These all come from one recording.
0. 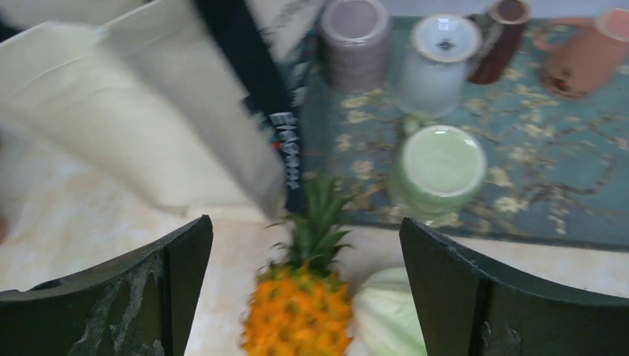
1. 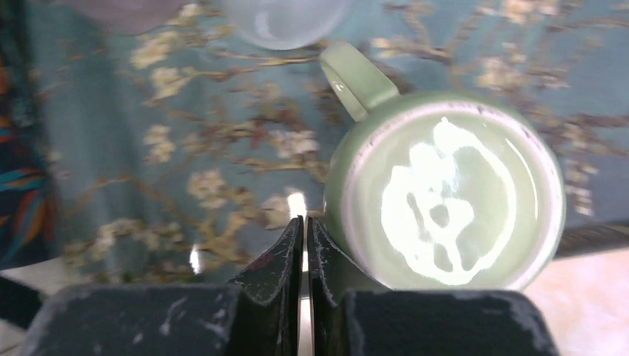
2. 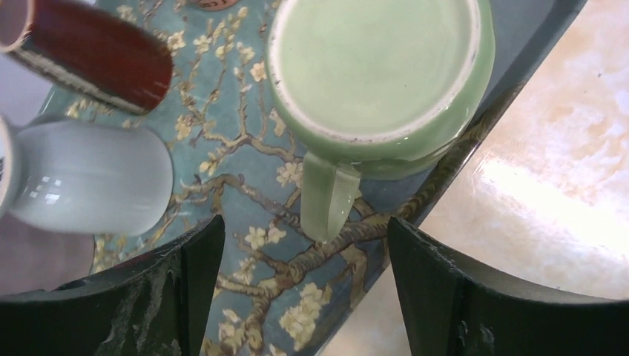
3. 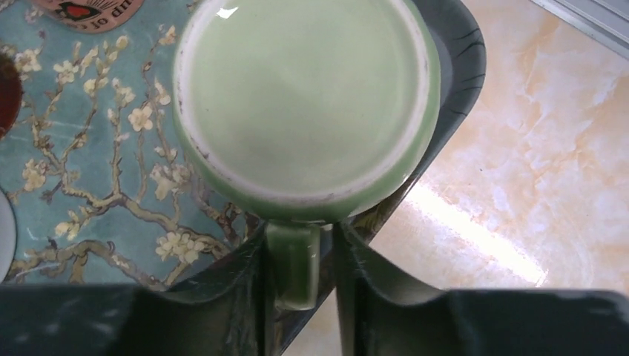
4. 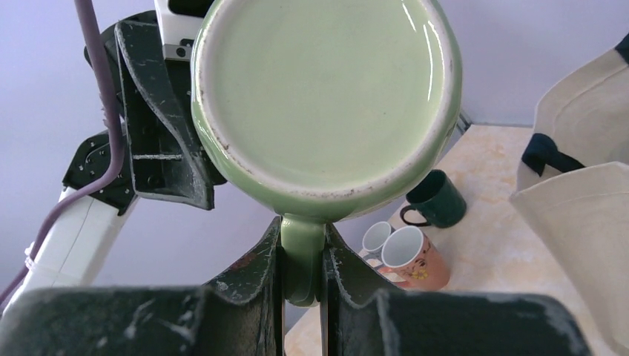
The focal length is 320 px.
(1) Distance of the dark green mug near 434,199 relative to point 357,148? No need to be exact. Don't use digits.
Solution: Fifty-three centimetres
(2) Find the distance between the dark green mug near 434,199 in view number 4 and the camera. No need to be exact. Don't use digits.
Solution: Fifty-eight centimetres
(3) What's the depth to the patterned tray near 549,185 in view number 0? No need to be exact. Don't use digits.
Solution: Thirty-seven centimetres
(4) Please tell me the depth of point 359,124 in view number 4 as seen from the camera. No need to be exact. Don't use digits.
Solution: Nine centimetres
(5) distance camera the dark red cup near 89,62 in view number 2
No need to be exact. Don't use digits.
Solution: Twenty centimetres
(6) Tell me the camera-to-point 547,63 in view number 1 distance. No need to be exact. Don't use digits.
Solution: Eighteen centimetres
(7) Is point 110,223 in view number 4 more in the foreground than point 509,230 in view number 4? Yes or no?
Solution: Yes
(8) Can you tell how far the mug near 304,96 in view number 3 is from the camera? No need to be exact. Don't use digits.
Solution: Eleven centimetres
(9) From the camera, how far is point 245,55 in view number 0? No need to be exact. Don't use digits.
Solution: Twenty-four centimetres
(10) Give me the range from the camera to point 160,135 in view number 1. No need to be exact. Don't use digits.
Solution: Twenty-one centimetres
